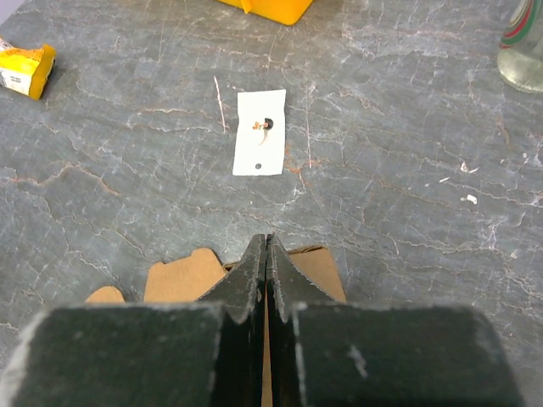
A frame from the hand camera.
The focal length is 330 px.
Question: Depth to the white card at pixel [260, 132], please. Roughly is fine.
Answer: The distance from the camera to the white card at pixel [260, 132] is 30 centimetres.

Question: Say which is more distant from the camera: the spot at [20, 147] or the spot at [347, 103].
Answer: Depth comparison of the spot at [20, 147] and the spot at [347, 103]: the farther is the spot at [20, 147].

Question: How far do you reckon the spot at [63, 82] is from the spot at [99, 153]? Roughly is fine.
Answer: The straight-line distance between the spot at [63, 82] and the spot at [99, 153] is 12 centimetres.

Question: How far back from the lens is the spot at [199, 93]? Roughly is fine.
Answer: The z-distance from the camera to the spot at [199, 93] is 33 centimetres.

